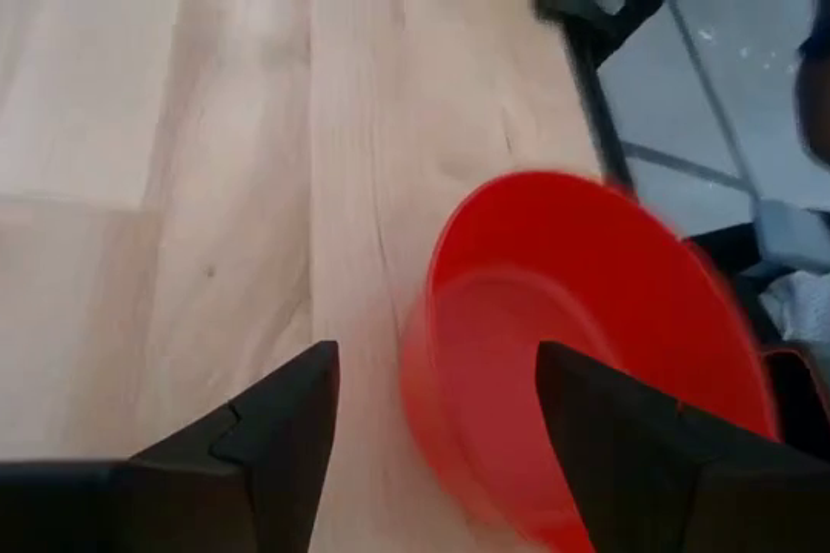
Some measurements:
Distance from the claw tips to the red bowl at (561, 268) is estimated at 9.9 centimetres.
